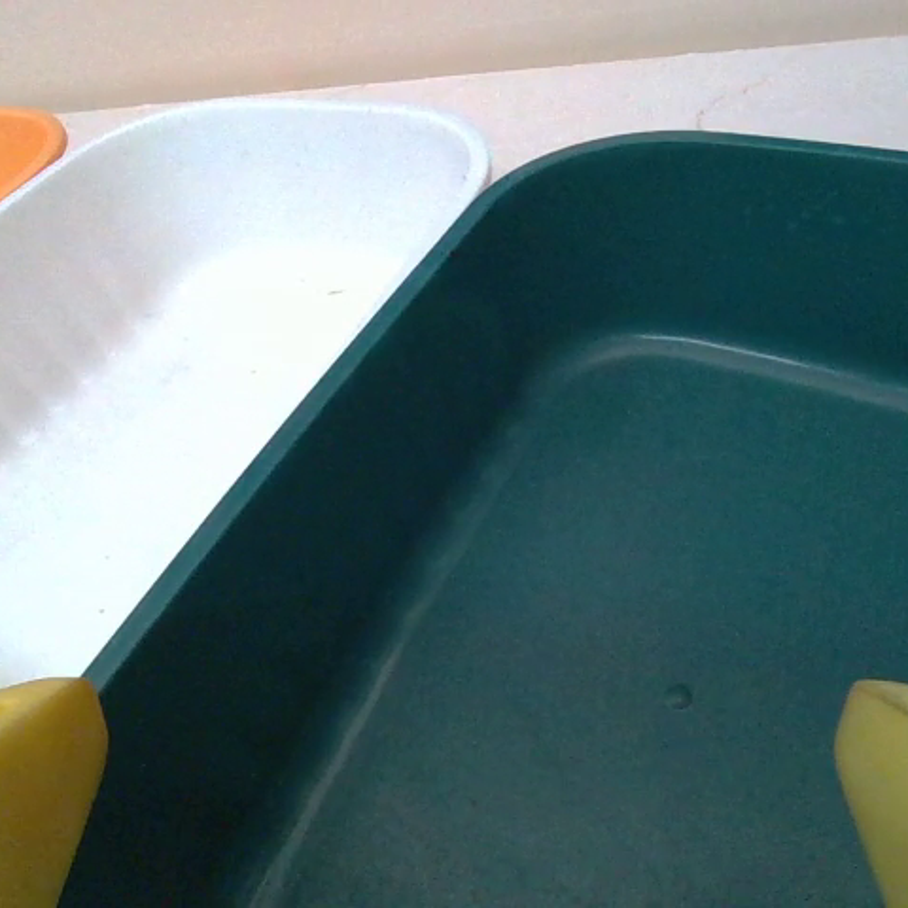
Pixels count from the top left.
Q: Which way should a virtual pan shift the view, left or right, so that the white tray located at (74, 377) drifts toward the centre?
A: left
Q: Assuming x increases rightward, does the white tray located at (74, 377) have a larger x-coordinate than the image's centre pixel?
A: no
